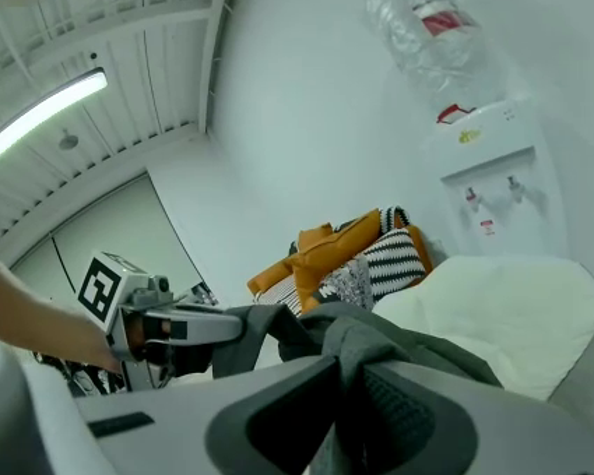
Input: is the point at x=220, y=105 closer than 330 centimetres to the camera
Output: Yes
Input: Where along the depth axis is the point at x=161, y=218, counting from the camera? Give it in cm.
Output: 289.8 centimetres
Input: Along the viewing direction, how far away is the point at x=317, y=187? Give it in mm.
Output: 1538 millimetres
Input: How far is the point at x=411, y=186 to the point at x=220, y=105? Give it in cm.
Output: 260.3 centimetres
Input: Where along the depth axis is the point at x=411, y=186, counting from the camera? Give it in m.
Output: 0.888 metres
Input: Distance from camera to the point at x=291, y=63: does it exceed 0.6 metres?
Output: Yes
